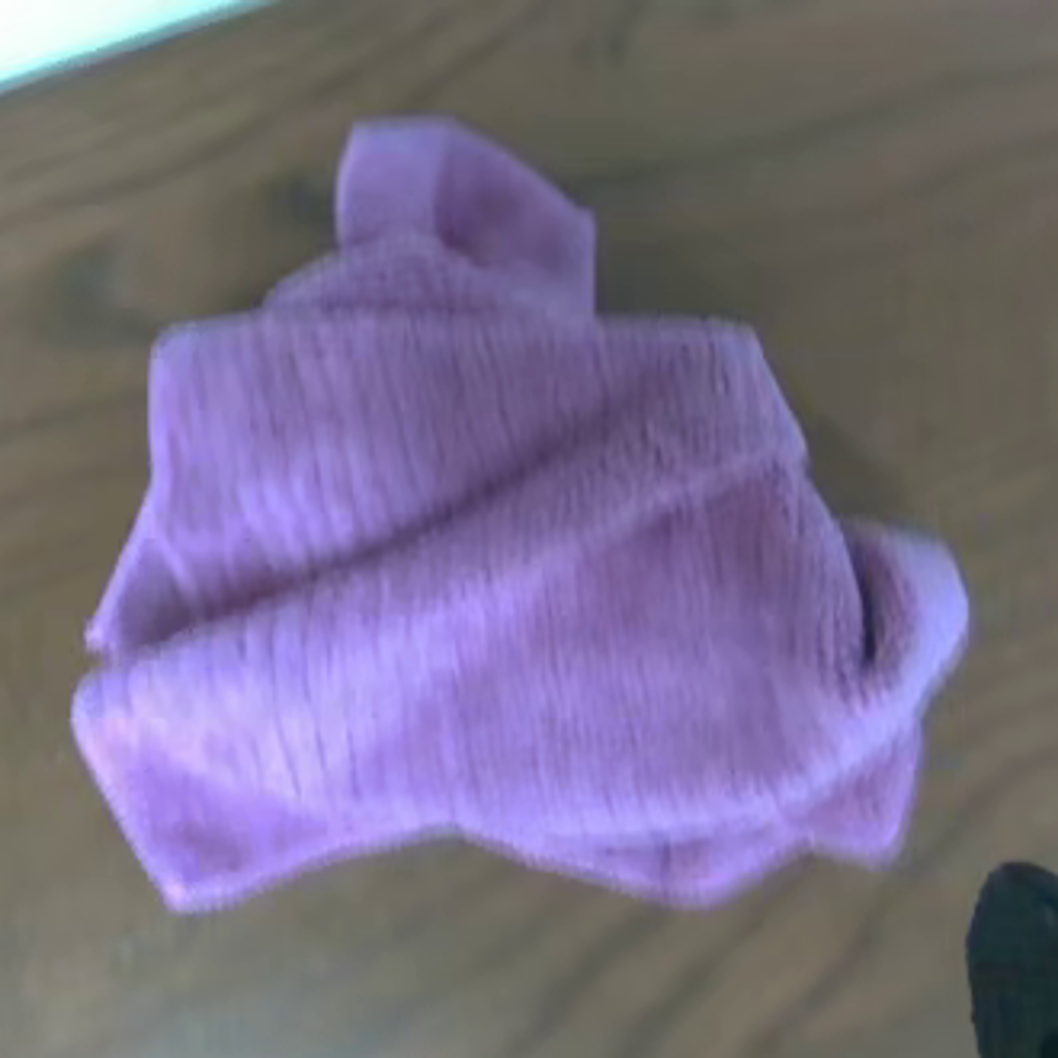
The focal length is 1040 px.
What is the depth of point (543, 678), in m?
0.25
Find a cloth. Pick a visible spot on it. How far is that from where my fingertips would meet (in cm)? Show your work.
Where the fingertips would meet: at (443, 954), depth ≈ 9.5 cm
Cloth: at (501, 620), depth ≈ 24.9 cm
Forward = object depth − fingertip depth = 24.9 − 9.5 = 15.4 cm
Right of the fingertips ≈ 1.4 cm
Down from the fingertips ≈ -2.3 cm
Distance = √(forward² + right² + down²) = √(15.4² + 1.4² + (-2.3)²) = 15.6 cm
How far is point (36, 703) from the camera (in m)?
0.29
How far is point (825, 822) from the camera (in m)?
0.25
